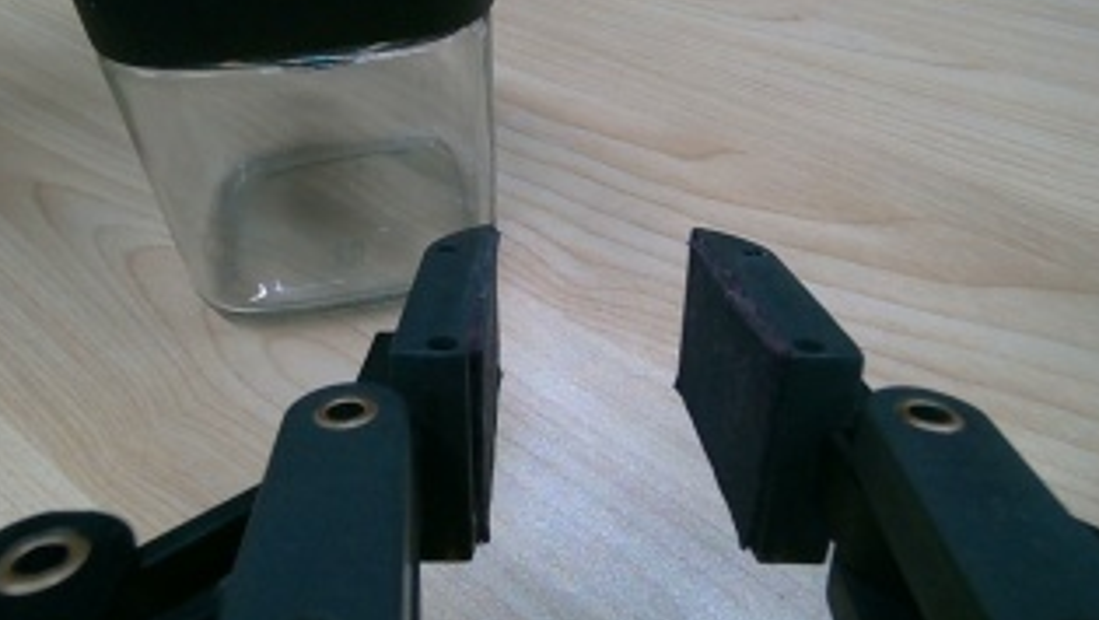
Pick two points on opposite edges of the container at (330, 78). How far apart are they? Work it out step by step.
True size ~ 6.8 cm
Opposite edges: (110, 78), (488, 78)
Apparent size = 488 - 110 = 378 px
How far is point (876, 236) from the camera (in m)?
0.197
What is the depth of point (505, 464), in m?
0.148
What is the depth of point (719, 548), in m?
0.135
